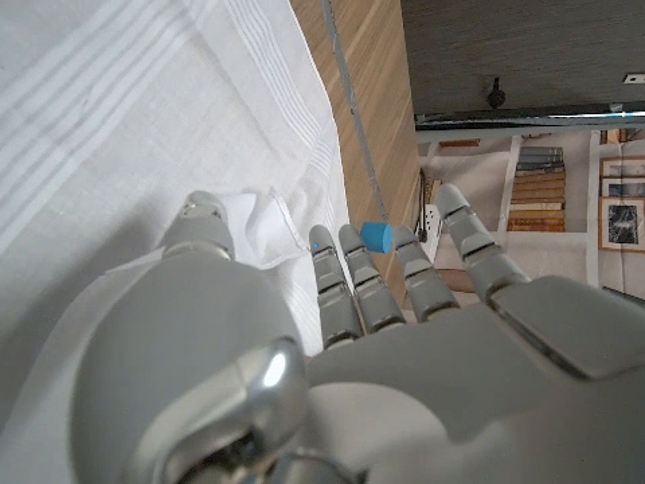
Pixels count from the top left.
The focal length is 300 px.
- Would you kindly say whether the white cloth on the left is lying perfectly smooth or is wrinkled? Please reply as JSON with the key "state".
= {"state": "wrinkled"}
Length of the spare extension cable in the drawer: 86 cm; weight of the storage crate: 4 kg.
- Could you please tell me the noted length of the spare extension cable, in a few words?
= 86 cm
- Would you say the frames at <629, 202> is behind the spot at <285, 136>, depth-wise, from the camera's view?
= Yes
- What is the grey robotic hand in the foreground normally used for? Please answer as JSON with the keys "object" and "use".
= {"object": "robotic hand", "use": "grasping and handling objects"}
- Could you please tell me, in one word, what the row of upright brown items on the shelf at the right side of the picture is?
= Books
